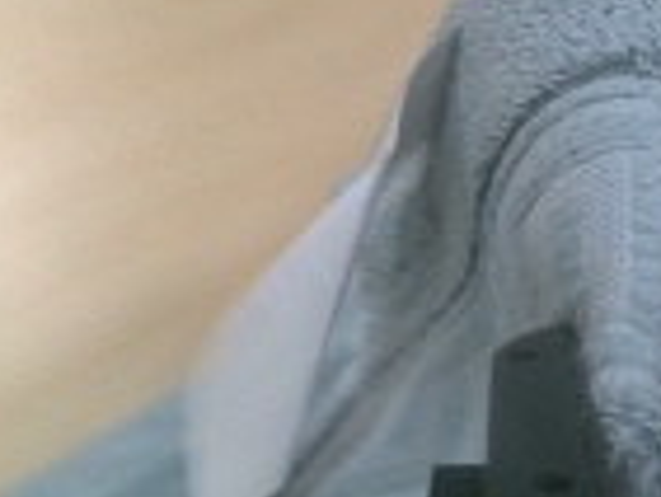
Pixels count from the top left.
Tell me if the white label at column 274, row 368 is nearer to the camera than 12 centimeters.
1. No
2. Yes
1. No
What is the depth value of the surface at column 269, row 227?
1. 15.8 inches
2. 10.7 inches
2. 10.7 inches
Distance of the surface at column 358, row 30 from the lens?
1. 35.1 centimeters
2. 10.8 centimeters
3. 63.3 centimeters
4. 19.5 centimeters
1. 35.1 centimeters
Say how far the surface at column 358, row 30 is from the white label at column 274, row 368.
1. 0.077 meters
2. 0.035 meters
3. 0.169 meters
3. 0.169 meters
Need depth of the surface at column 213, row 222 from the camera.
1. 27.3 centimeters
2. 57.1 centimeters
1. 27.3 centimeters
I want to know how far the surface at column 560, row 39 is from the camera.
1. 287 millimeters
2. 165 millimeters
2. 165 millimeters
